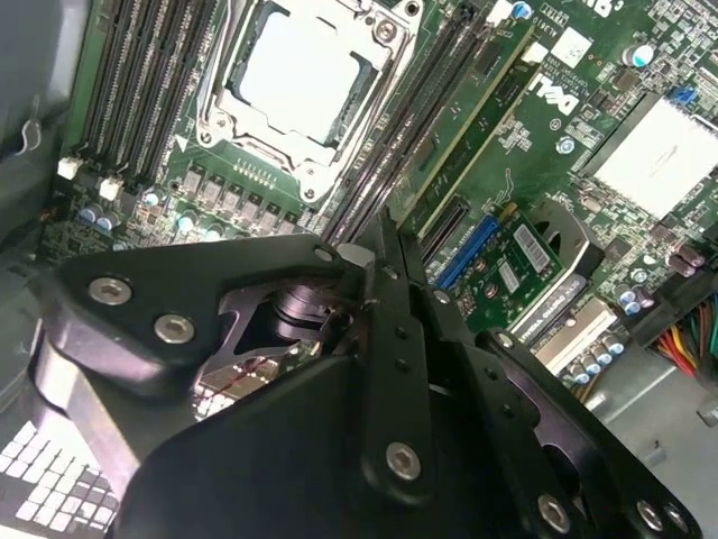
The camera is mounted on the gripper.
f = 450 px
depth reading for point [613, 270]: 24.0 cm
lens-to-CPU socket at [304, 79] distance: 19.2 cm
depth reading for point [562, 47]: 18.7 cm
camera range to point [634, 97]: 19.6 cm
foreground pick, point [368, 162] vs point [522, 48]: Point [522, 48]
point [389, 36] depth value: 18.4 cm
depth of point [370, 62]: 18.9 cm
